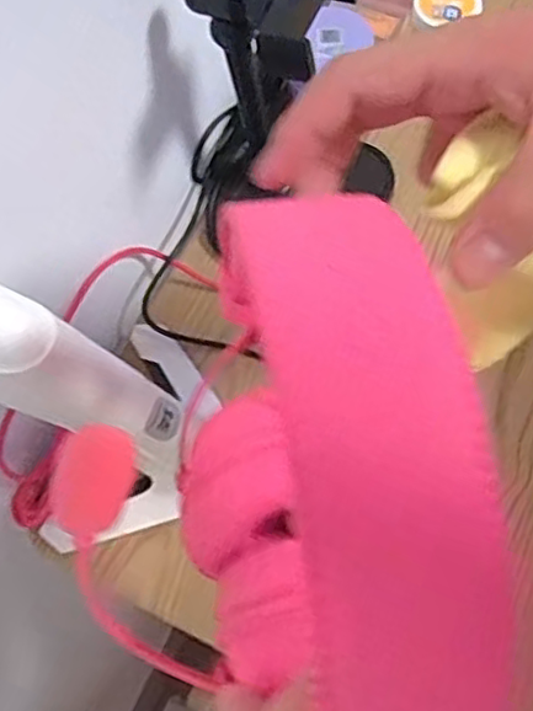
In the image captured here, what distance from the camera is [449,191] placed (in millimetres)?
231

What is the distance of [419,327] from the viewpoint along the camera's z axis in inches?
5.90

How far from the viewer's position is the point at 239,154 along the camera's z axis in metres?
0.593

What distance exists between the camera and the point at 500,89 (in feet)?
0.708

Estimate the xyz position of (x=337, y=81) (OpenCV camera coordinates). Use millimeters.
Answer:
(24, -90, 233)

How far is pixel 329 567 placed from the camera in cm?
13.9

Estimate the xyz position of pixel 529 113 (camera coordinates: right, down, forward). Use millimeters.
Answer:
(82, -75, 215)

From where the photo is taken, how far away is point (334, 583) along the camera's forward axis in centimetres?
14.0

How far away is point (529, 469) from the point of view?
1.662 ft

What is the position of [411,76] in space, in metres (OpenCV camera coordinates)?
(0.046, -0.089, 0.223)

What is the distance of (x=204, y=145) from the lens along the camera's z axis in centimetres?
57.3

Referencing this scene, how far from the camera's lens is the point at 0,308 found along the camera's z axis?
32.0 centimetres
